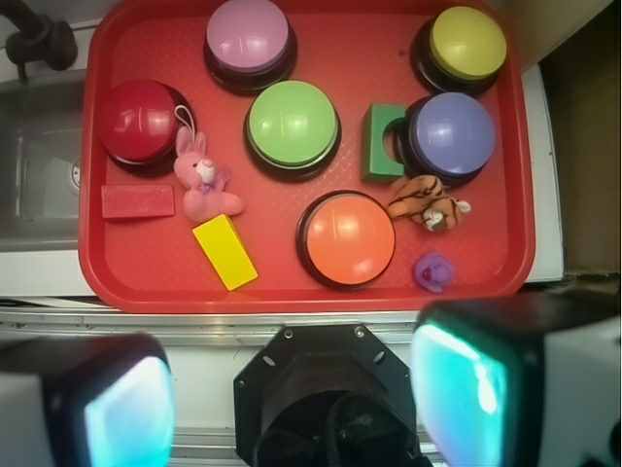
Tell me the distance between the pink plush rabbit seen at 202,182 and the yellow wedge block seen at 224,252. Use centimetres.
6.1 centimetres.

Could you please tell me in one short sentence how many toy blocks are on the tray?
There are three toy blocks on the tray.

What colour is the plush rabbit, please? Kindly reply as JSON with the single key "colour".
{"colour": "pink"}

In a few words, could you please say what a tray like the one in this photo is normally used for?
Holding and carrying items

